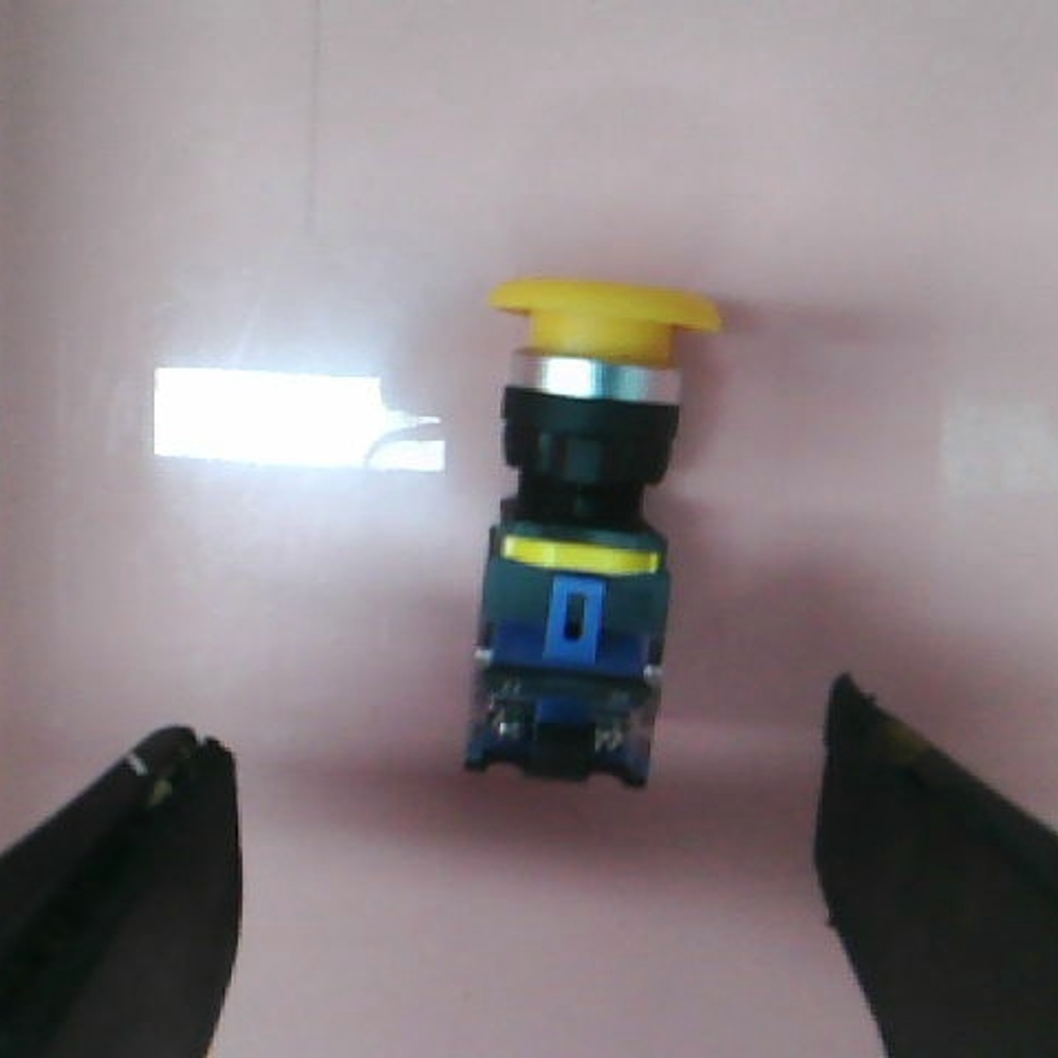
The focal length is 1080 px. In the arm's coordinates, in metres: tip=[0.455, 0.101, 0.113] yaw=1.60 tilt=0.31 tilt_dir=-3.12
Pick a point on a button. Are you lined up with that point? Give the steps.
Button: pixel (578, 554)
Where the gripper would land: (524, 697)
Error right in the picture ≈ 0.009 m
Error up in the picture ≈ 0.022 m
Picture right, in the arm's axes = (cos(yaw), sin(yaw)) = (cos(1.60), sin(1.60)) = (-0.029, 1.000)
Picture up, in the arm's axes = (-sin(yaw), cos(yaw)) = (-1.000, -0.029)
Move = error right × picture right + error up × picture up = 0.009 × (-0.029, 1.000) + 0.022 × (-1.000, -0.029) = (-0.022, 0.008) m
New position = tip + move = (0.455, 0.101) + (-0.022, 0.008) = (0.433, 0.109) m
Distance to move = √((-0.022)² + 0.008²) = 0.023 m
Lined up (within 0.02 m)? 0.023 ≥ 0.02, so no
